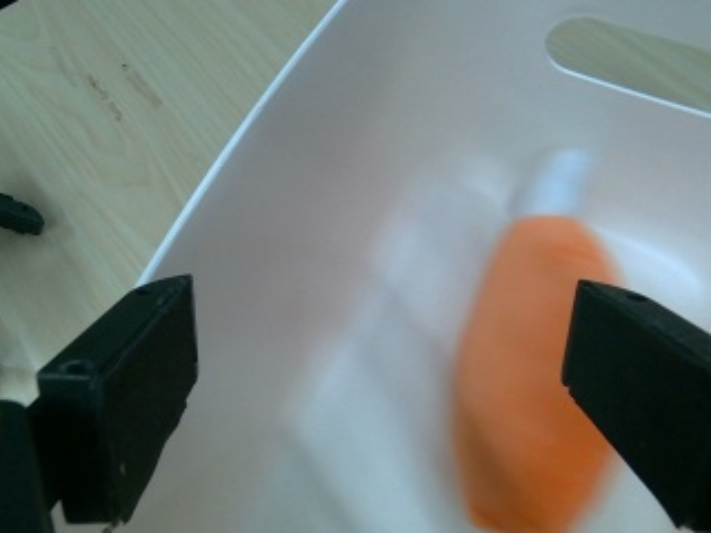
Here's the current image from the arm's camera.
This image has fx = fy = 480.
Input: Estimate how far the surface at x=476, y=336 lies from the surface at x=527, y=287 in the physical scene. Round it. Spell it out.
Output: Four centimetres
Input: I need the actual distance from the surface at x=429, y=503 to the surface at x=183, y=143, not the on-screen one. Round it. Spell it out.
Output: Twenty-five centimetres
Input: Work out how far the surface at x=483, y=72 is from the camera's viewpoint. Round it. Spell it out.
Output: Twenty-two centimetres
Input: Camera-to-surface at x=527, y=287 range? Round it. Spell it out.
Output: Twenty-five centimetres
Input: How much further from the camera does the surface at x=183, y=143 appear to be than the surface at x=429, y=503? Round it. Spell it out.
Output: Eight centimetres
Input: Tell me the distance from the viewpoint to the surface at x=23, y=107. Round it. Spell it out.
Output: Thirty-two centimetres
Input: What's the camera's distance to the surface at x=658, y=196? Round it. Spell it out.
Output: Twenty-four centimetres
